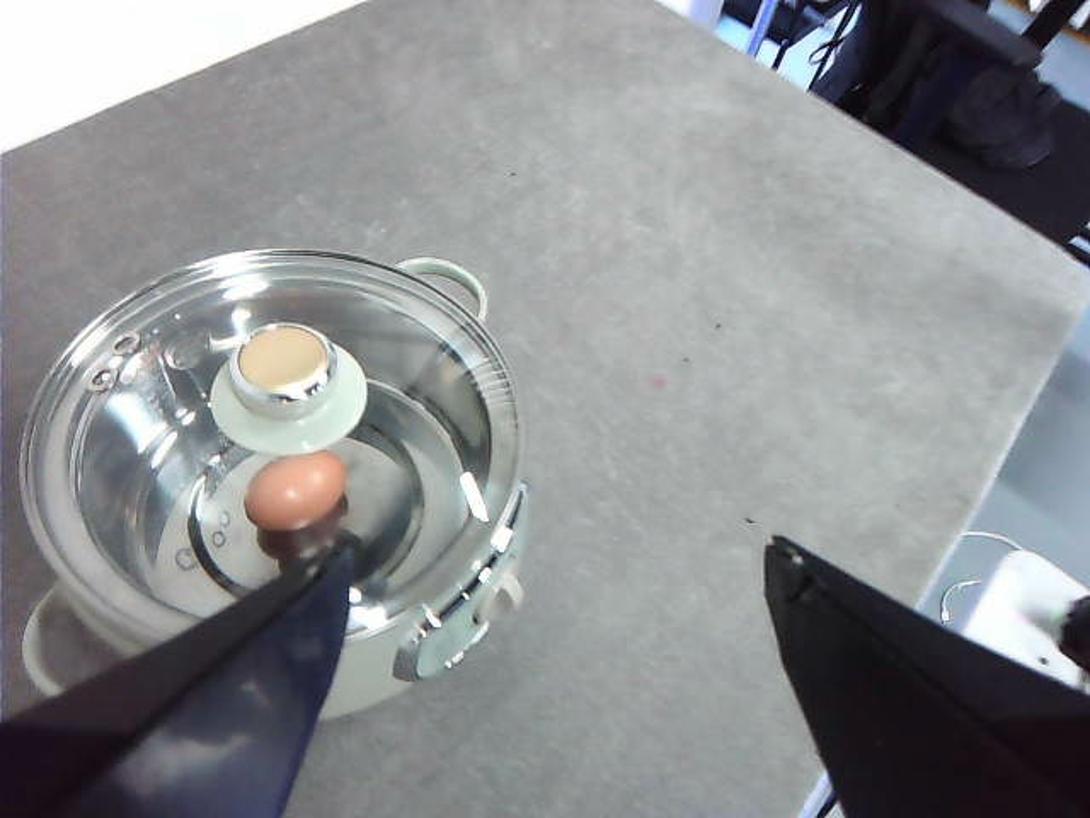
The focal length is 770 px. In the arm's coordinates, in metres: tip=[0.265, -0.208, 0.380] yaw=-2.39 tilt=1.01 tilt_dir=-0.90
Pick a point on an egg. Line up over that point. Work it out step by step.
Egg: at (297, 489)
Where the gripper would land: below the image
Error right in the image ≈ -0.109 m
Error up in the image ≈ 0.162 m
Image right, in the arm's axes = (cos(yaw), sin(yaw)) = (cos(-2.39), sin(-2.39)) = (-0.731, -0.683)
Image up, in the arm's axes = (-sin(yaw), cos(yaw)) = (0.683, -0.731)
Move = error right · image right + error up · image up = -0.109 · (-0.731, -0.683) + 0.162 · (0.683, -0.731) = (0.190, -0.044) m
Target = tip + move = (0.265, -0.208) + (0.190, -0.044) = (0.455, -0.252) m
Distance to move = √(0.190² + (-0.044)²) = 0.195 m
Lined up before moving (within 0.02 m)? 0.195 ≥ 0.02, so no
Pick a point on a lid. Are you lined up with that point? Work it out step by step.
Lid: at (133, 476)
Where the gripper would land: below the image
Error right in the image ≈ -0.194 m
Error up in the image ≈ 0.165 m
Image right, in the arm's axes = (cos(yaw), sin(yaw)) = (cos(-2.39), sin(-2.39)) = (-0.731, -0.683)
Image up, in the arm's axes = (-sin(yaw), cos(yaw)) = (0.683, -0.731)
Move = error right · image right + error up · image up = -0.194 · (-0.731, -0.683) + 0.165 · (0.683, -0.731) = (0.255, 0.012) m
Target = tip + move = (0.265, -0.208) + (0.255, 0.012) = (0.520, -0.196) m
Distance to move = √(0.255² + 0.012²) = 0.255 m
Lined up (within 0.02 m)? 0.255 ≥ 0.02, so no
